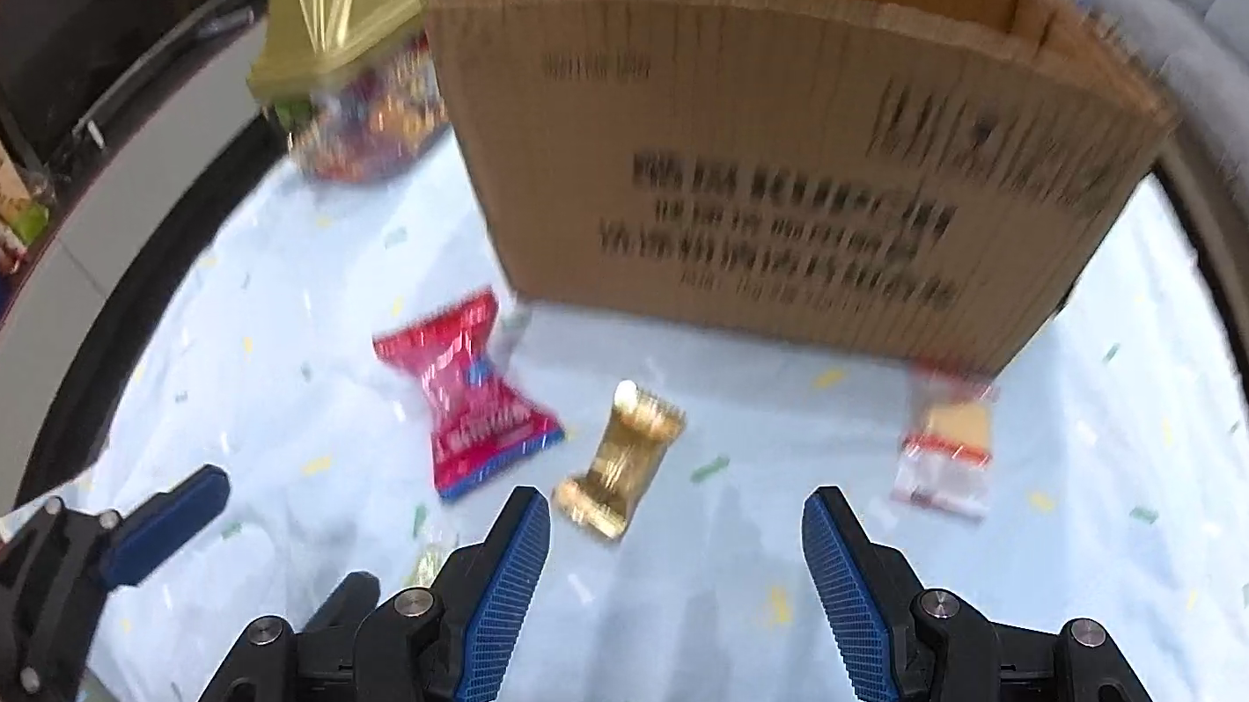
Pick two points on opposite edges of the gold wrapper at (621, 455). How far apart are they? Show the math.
Actual size ≈ 5.8 cm
Endpoints: (581, 526), (655, 396)
Size in pixels = sqrt((655 - 581)^2 + (526 - 396)^2) = 150 px
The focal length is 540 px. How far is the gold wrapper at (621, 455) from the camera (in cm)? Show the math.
Depth = focal length * actual size / size in pixels = 540 * 5.8 / 150 = 20.9 cm
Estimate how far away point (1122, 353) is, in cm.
22.5
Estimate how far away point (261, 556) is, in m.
0.18
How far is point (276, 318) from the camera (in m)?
0.25
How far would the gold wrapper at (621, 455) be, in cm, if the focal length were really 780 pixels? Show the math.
Depth = focal length * actual size / size in pixels = 780 * 5.8 / 150 = 30.2 cm
